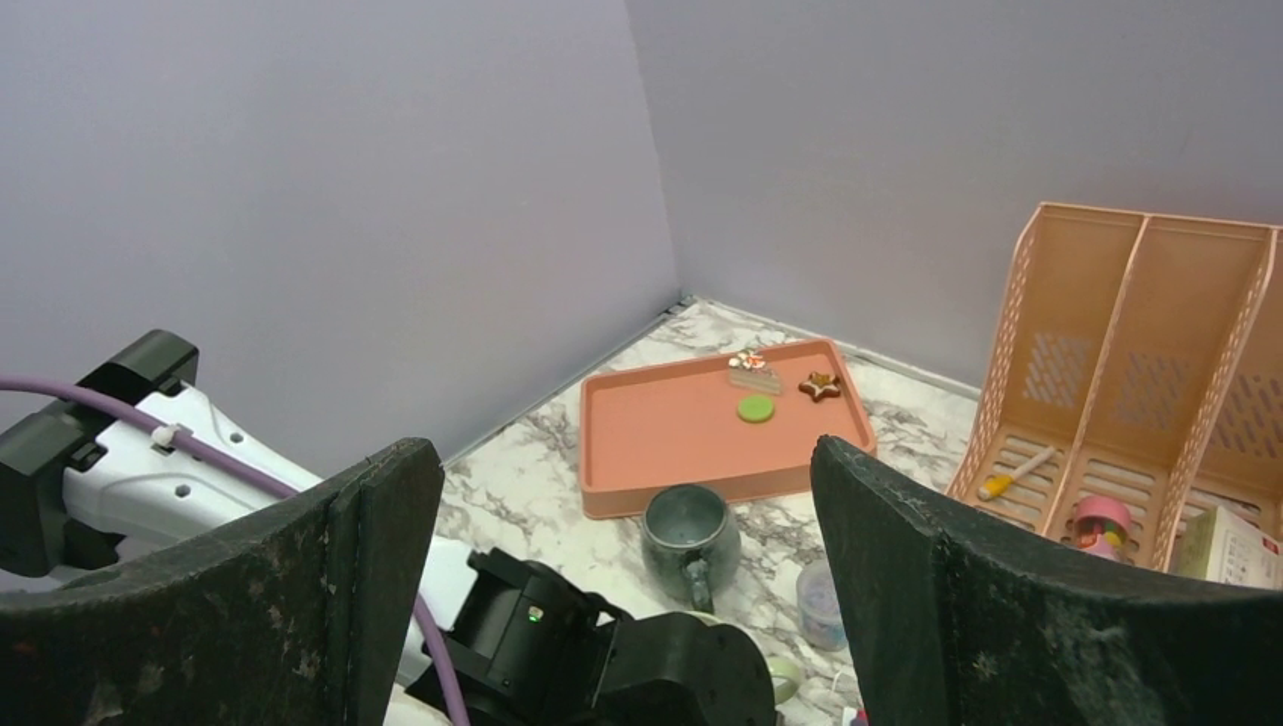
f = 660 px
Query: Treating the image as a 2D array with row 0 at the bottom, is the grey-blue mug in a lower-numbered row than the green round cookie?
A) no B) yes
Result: B)
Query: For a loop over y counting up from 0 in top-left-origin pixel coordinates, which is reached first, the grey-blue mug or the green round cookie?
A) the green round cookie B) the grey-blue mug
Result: A)
